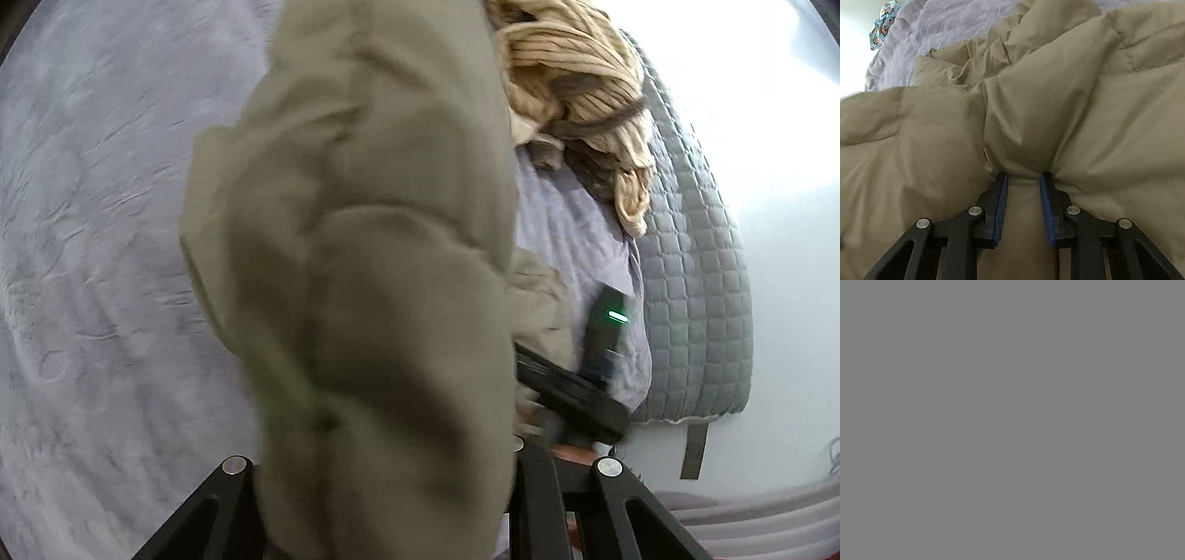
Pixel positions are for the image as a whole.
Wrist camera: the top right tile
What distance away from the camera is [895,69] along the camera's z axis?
0.41 m

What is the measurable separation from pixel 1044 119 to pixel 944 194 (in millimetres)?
81

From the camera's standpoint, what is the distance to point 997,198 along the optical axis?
0.312 feet

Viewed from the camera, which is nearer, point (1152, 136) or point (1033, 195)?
point (1152, 136)

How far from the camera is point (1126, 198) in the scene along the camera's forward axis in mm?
81

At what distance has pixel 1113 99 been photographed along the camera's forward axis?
0.09 metres

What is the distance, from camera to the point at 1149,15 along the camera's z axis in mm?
83

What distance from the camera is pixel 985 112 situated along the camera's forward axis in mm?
133

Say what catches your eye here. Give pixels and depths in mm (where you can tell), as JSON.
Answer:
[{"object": "patterned blue cloth", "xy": [883, 21]}, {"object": "khaki quilted puffer jacket", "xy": [1126, 99], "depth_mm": 87}]

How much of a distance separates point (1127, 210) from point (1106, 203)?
14mm

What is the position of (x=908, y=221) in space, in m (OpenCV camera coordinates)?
(-0.067, 0.052, 0.087)

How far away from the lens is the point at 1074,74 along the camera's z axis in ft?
0.32

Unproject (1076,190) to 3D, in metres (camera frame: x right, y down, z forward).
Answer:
(0.041, 0.033, 0.105)

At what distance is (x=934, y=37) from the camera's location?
353 millimetres

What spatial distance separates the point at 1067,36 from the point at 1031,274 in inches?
6.66

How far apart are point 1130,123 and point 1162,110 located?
2.2 cm

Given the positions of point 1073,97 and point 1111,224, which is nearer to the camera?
point 1111,224
